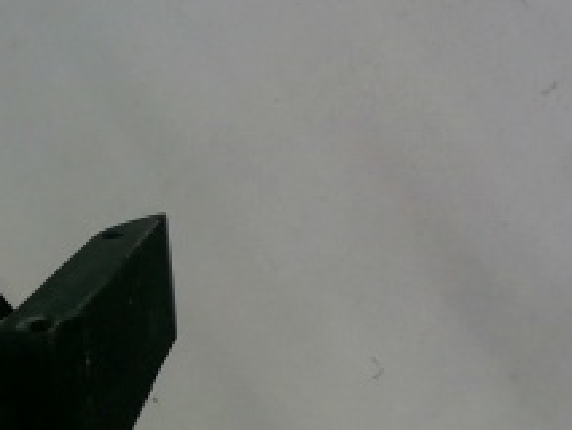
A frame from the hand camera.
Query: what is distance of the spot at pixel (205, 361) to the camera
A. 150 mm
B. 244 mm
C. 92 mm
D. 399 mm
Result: B
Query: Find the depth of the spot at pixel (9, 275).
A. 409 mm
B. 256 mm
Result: B
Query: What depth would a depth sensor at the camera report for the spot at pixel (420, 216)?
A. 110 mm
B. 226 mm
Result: B
